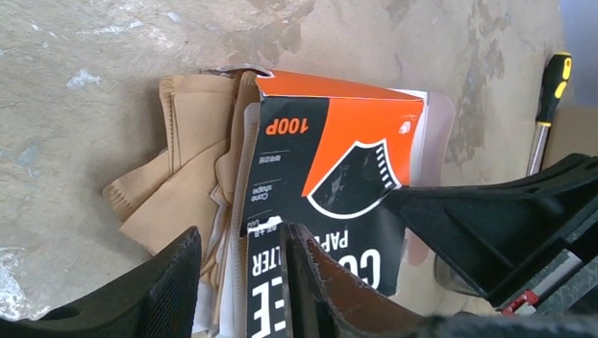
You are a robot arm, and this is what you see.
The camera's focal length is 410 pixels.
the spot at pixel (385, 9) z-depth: 30.5 centimetres
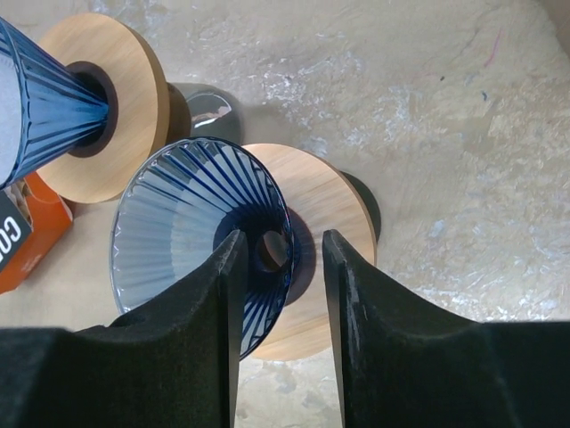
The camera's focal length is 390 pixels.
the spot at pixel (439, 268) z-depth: 31.4 centimetres
